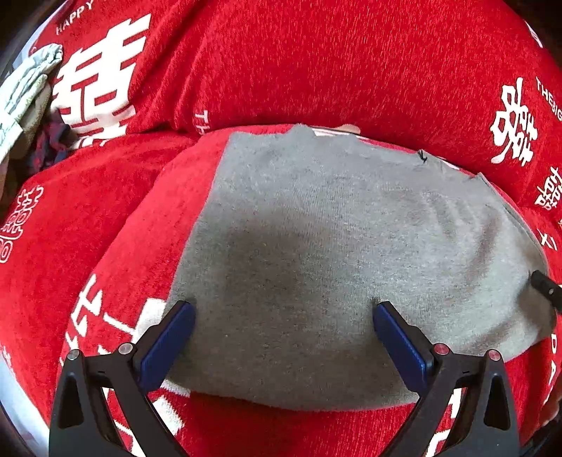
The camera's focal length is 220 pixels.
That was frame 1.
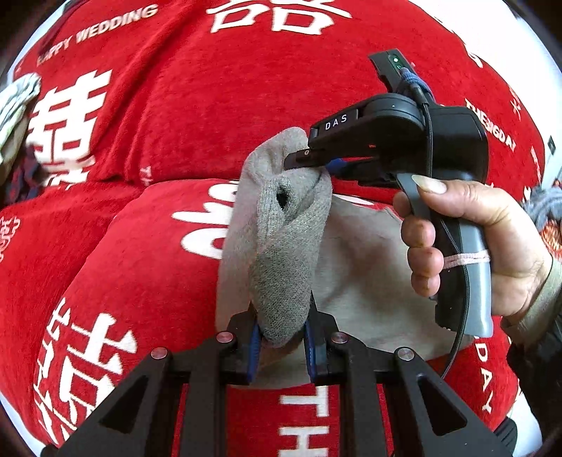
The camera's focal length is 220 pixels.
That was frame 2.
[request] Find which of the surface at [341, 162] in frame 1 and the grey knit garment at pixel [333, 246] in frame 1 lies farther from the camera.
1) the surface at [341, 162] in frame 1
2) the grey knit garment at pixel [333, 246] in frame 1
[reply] 1)
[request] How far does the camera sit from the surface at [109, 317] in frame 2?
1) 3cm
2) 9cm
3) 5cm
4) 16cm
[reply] 4)
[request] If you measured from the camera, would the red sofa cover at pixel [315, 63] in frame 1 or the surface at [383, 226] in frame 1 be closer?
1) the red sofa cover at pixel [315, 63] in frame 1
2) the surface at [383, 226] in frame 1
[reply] 2)
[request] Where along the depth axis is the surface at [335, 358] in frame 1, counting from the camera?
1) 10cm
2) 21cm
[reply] 1)
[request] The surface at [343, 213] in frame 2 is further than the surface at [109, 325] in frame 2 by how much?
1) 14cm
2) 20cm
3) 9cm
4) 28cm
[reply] 2)
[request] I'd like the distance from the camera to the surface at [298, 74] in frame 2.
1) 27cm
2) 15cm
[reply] 1)
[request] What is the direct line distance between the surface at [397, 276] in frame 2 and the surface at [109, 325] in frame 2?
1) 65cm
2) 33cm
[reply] 2)
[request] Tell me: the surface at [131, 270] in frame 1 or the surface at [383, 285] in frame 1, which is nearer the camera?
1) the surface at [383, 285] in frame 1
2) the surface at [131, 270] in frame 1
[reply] 1)
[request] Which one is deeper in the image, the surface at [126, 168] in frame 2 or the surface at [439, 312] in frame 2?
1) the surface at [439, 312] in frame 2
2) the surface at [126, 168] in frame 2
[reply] 2)
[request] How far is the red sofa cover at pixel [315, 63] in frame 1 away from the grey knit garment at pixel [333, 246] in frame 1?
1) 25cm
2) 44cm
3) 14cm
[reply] 1)
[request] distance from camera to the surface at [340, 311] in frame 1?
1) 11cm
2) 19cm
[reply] 1)
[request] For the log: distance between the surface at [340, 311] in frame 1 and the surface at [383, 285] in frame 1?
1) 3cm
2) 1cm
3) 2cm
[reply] 1)
